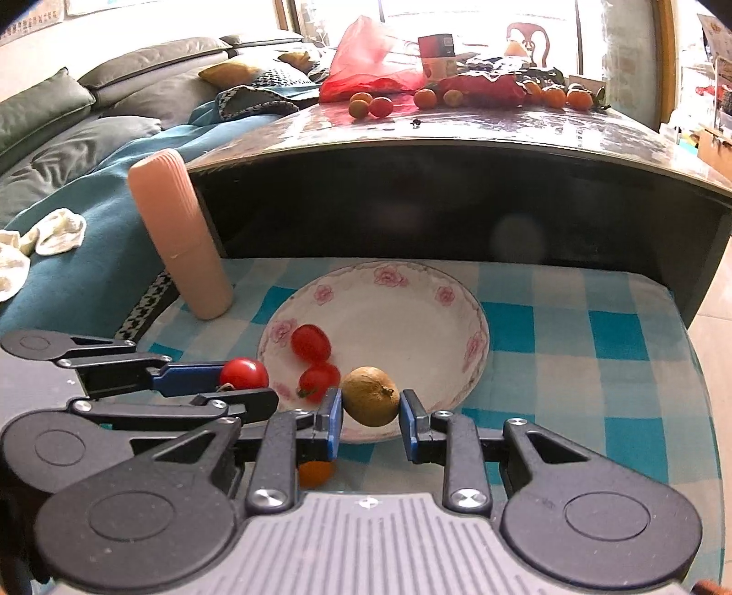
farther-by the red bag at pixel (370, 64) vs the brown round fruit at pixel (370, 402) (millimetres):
423
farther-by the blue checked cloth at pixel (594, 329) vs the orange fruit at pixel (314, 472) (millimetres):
53
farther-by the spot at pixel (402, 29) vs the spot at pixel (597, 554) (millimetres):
448
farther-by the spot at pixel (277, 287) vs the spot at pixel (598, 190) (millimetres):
138
